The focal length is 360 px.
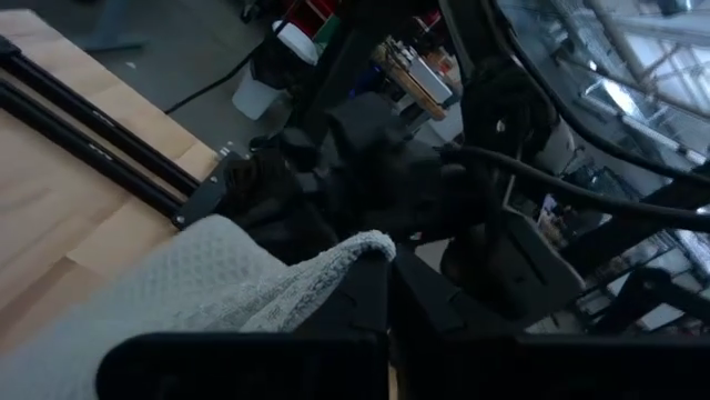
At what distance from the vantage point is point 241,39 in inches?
138.42

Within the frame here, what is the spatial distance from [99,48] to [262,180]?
7.000 feet

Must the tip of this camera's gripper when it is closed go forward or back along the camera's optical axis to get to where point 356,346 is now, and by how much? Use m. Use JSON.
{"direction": "back", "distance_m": 0.075}

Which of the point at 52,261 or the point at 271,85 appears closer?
the point at 52,261

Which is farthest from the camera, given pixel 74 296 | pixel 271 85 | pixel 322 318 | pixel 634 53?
pixel 634 53

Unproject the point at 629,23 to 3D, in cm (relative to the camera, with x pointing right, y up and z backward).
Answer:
(283.7, 187.0, -370.4)

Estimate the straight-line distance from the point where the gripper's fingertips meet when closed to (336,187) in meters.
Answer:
0.135

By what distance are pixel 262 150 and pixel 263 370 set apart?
1.334ft

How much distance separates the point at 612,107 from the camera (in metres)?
4.436

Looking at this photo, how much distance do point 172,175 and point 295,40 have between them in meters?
2.190

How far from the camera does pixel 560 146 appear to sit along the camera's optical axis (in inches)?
9.52

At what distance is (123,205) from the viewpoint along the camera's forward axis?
1.417 feet

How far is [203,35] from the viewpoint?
297.9 centimetres

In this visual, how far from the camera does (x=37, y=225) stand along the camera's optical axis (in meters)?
0.349

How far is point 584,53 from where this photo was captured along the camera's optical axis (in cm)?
444.1

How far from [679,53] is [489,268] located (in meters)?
5.049

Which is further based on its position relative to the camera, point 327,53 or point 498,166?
point 327,53

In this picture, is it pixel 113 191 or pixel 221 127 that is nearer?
pixel 113 191

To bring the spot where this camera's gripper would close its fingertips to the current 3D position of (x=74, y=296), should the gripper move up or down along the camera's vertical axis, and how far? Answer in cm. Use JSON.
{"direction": "down", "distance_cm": 6.8}

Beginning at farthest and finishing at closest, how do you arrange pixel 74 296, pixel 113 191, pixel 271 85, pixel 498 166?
pixel 271 85
pixel 113 191
pixel 74 296
pixel 498 166

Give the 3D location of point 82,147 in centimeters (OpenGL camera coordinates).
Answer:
(-32.8, 6.7, -42.4)

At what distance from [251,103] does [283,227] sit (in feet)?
8.703

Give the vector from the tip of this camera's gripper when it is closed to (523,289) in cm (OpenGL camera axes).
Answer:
(9.1, -3.3, -10.8)

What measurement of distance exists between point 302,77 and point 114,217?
2.238 meters

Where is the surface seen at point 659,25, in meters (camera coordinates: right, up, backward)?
(2.947, 1.738, -3.470)

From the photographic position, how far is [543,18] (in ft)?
14.673

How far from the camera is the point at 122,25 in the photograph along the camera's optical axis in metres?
2.015
